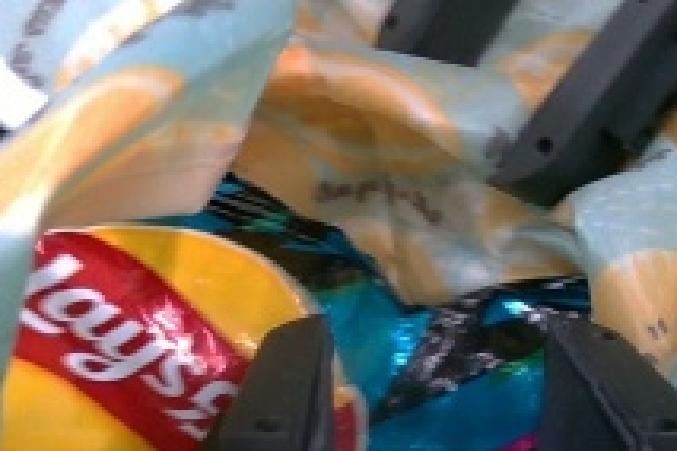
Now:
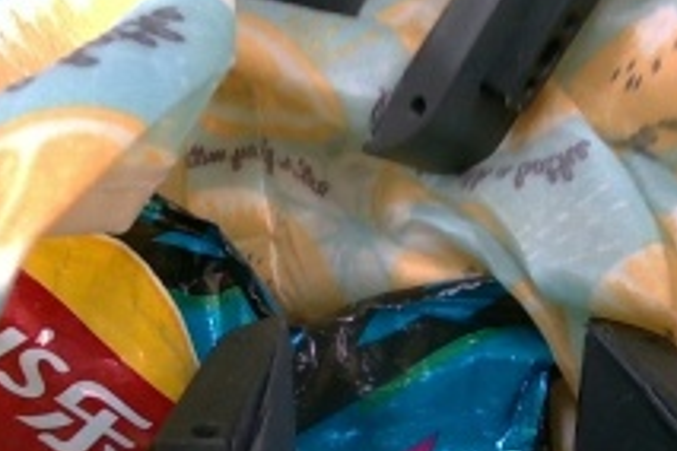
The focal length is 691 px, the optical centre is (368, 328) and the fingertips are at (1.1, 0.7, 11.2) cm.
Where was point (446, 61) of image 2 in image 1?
[573, 110]
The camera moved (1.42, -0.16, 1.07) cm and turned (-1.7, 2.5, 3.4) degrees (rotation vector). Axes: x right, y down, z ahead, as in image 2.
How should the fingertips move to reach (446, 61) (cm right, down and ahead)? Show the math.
In image 1: (573, 110)
Lens distortion: small
Corrected for the turn = (573, 110) rotated by (1.7, -2.5, -3.4) degrees = (529, 79)
Shift in x = 529 − 446 = 83 px
Pixels from centre = 529 − 368 = 161 px
Depth = (focal length × move right − pixels from centre × move ahead) ÷ shift = (691 × 1.42 − 161 × 1.07) ÷ 83 = (981.22 − 172.27) ÷ 83 = 808.95 ÷ 83 = 9.7 cm
Right of the camera = (x − centre x) × depth ÷ focal length = (446 − 368) × 9.7 ÷ 691 = 1.1 cm
Down from the camera = (y − centre y) × depth ÷ focal length = (61 − 328) × 9.7 ÷ 691 = -3.7 cm
From the fingertips = (right, down, depth) − fingertips = (1.1, -3.7, 9.7) − (1.1, 0.7, 11.2) = (0.0, -4.4, -1.5) cm
Would closing now pinch that exact spot? no
